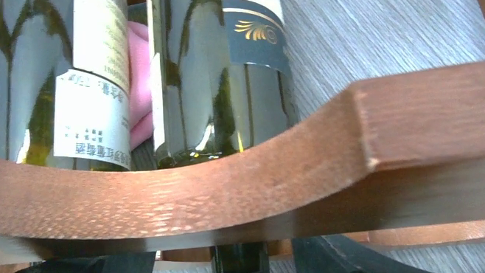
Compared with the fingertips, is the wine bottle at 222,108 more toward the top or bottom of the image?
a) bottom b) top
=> b) top
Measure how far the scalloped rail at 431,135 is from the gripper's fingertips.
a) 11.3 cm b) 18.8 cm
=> a) 11.3 cm
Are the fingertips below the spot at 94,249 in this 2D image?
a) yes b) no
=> b) no
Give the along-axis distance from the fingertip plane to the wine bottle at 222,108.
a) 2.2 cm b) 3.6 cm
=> a) 2.2 cm
